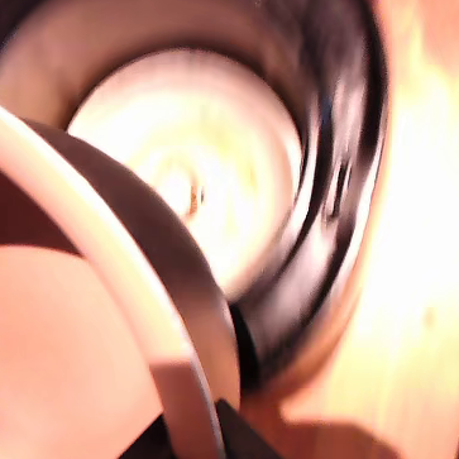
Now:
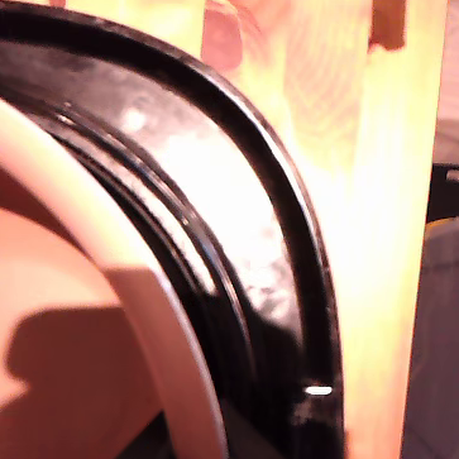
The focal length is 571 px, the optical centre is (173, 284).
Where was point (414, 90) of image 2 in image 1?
out of view
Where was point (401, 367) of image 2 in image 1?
out of view
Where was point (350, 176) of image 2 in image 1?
out of view
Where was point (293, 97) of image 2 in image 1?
[425, 20]
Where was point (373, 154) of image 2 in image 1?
out of view
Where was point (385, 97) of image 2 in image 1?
out of view
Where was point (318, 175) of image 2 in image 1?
[439, 81]
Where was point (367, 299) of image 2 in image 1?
out of view
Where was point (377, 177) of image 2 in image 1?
out of view
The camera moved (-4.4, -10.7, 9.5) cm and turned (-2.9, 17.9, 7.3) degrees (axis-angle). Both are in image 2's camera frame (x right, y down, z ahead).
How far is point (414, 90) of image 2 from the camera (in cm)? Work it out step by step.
Same point in image 1: out of view, so can't triangulate
Depth ≈ 30.4 cm
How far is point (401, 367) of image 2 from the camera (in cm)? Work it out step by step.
Same point in image 1: out of view, so can't triangulate
Depth ≈ 30.5 cm
